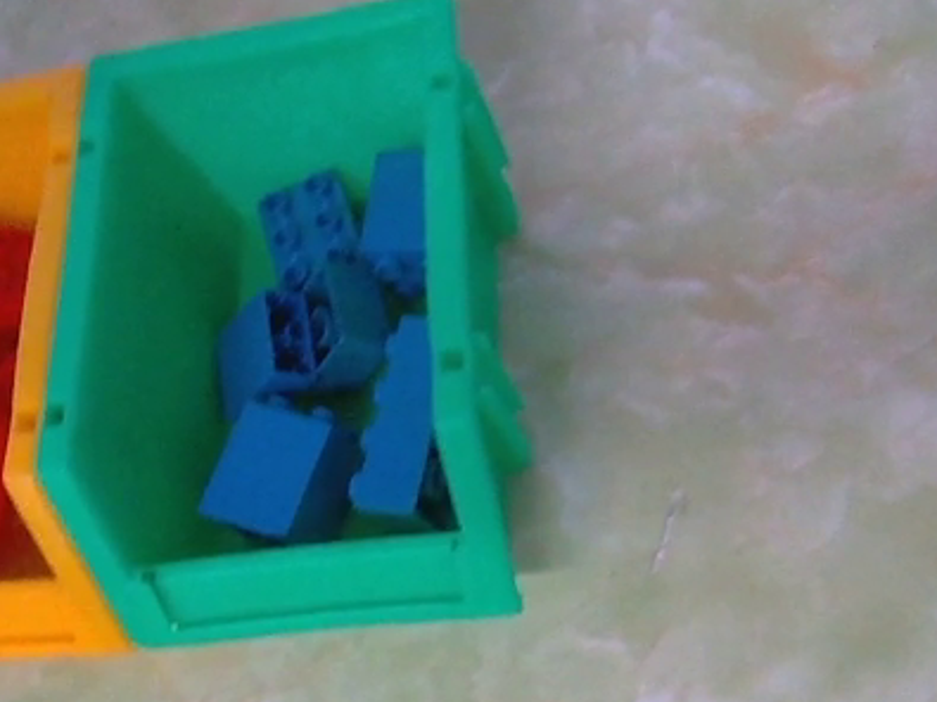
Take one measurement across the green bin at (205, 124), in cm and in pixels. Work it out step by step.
Actual size: about 18.3 cm
Edge pixels: (261, 28), (292, 632)
Size in pixels = sqrt((292 - 261)^2 + (632 - 28)^2) = 605 px
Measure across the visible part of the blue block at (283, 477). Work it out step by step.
Actual size: about 3.9 cm
Edge pixels: (263, 537), (304, 416)
Size in pixels = sqrt((304 - 263)^2 + (537 - 416)^2) = 128 px
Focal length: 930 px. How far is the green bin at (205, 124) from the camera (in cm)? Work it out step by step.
Distance from the camera = focal length * actual size / size in pixels = 930 * 18.3 / 605 = 28.1 cm
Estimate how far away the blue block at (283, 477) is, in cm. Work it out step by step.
Distance from the camera = focal length * actual size / size in pixels = 930 * 3.9 / 128 = 28.3 cm
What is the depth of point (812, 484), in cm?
29.0
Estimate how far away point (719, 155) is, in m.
0.331
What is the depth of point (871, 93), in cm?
32.8
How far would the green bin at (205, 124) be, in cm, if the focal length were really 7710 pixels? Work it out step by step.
Distance from the camera = focal length * actual size / size in pixels = 7710 * 18.3 / 605 = 233.2 cm
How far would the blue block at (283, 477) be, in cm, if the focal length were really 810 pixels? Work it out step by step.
Distance from the camera = focal length * actual size / size in pixels = 810 * 3.9 / 128 = 24.7 cm
